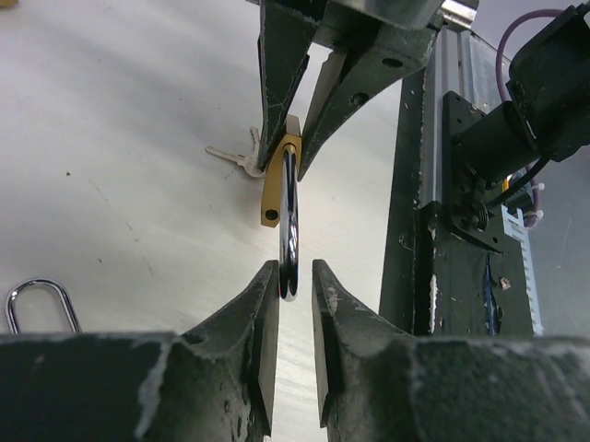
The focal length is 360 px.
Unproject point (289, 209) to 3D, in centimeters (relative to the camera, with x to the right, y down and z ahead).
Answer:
(-0.5, -0.4, 13.8)

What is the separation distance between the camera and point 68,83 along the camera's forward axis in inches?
8.48

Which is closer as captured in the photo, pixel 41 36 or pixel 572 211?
pixel 41 36

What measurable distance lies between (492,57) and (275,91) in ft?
1.730

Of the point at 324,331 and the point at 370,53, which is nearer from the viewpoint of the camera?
the point at 324,331

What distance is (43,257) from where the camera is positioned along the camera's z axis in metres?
0.171

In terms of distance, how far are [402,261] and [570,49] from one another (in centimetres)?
20.1

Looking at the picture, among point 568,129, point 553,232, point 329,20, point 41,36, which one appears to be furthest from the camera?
point 553,232

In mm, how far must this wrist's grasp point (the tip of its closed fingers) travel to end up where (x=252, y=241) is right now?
83

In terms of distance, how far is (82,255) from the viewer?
180mm

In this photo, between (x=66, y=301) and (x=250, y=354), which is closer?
(x=250, y=354)

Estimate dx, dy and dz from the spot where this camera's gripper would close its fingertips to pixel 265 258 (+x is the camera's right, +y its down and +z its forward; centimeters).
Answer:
(-1.9, 0.5, 7.7)

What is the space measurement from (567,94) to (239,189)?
0.245 m

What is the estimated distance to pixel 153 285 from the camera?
0.189 metres

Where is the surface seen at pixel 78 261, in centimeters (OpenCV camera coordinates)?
(-11.0, 2.1, 17.7)

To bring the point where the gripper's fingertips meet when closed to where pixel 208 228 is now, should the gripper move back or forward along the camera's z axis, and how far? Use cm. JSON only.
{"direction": "forward", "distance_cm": 6.8}

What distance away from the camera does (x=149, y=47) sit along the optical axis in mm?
256

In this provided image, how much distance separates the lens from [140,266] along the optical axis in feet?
0.623

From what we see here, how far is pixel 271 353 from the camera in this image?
0.101 m

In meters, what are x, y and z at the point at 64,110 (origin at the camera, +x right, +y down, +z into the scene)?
(-0.138, -0.064, 0.207)

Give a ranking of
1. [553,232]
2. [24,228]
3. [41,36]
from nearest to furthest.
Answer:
[24,228] → [41,36] → [553,232]

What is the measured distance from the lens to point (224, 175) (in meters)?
0.238

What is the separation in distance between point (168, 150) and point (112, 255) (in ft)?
0.250

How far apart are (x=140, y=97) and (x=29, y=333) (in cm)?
23.3

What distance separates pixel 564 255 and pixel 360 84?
1.217ft

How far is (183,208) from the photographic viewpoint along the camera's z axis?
0.706 feet

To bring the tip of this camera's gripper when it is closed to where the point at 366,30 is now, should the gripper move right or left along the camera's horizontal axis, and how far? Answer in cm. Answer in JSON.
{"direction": "right", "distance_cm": 2.8}
